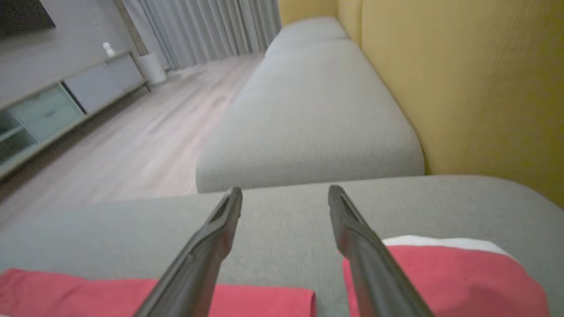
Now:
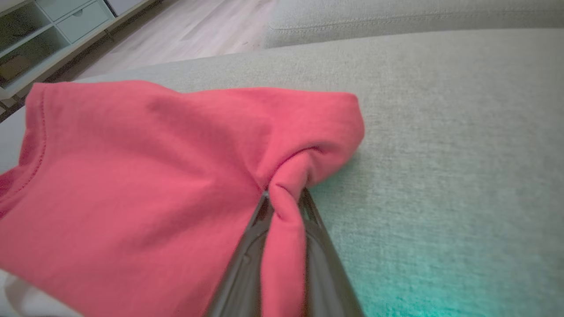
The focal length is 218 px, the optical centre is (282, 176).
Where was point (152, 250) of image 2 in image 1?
out of view
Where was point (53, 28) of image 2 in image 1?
[23, 129]
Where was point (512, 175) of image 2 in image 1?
out of view
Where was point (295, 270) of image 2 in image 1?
out of view
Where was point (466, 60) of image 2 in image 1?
[269, 235]
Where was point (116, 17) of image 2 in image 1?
[85, 115]
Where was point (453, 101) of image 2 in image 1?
[245, 274]
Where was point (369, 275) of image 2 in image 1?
out of view
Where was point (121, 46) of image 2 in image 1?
[89, 138]
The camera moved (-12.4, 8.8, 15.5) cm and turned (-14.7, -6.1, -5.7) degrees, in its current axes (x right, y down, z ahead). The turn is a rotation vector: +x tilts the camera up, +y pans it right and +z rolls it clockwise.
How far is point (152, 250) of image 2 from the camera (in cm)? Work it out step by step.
In image 1: out of view, so can't triangulate
Depth ~ 7.9 cm
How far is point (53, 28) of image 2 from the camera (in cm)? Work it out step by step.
In image 1: (23, 129)
Lens distortion: too large to triangulate
Depth ~ 132.9 cm
